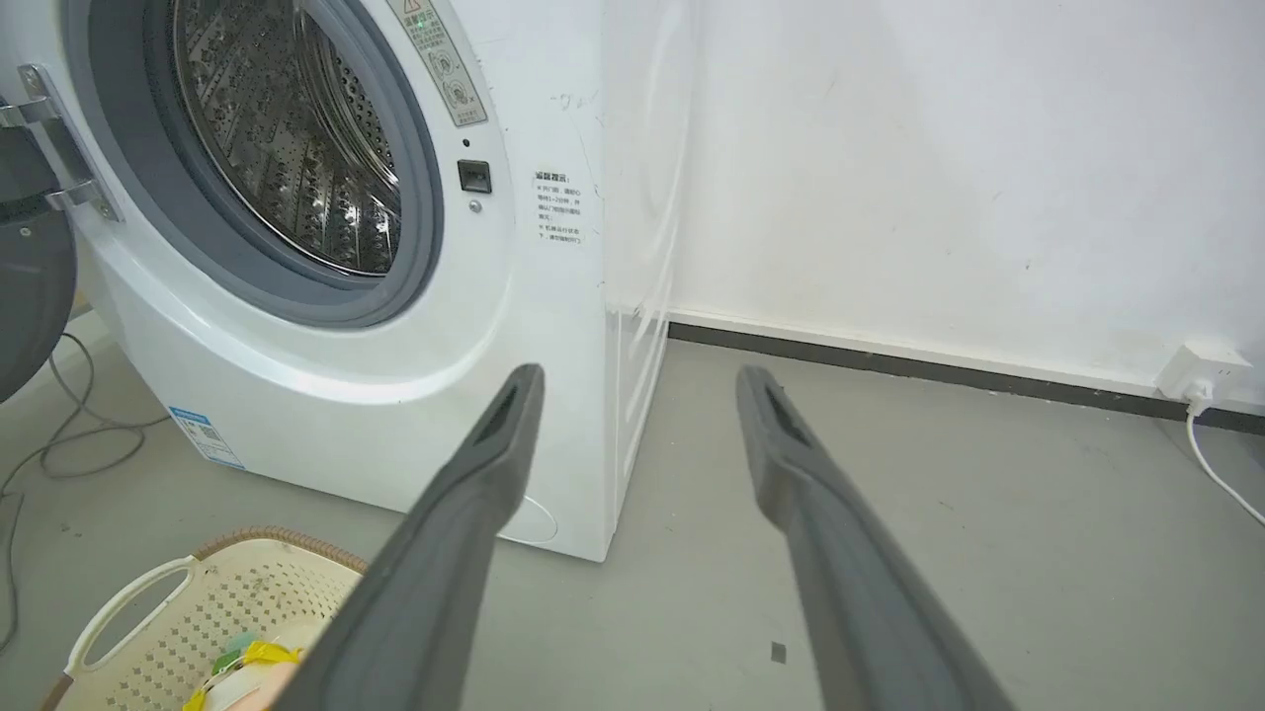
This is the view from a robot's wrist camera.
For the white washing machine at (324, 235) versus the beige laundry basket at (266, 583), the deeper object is the white washing machine.
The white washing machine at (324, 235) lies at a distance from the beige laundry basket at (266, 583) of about 16 in.
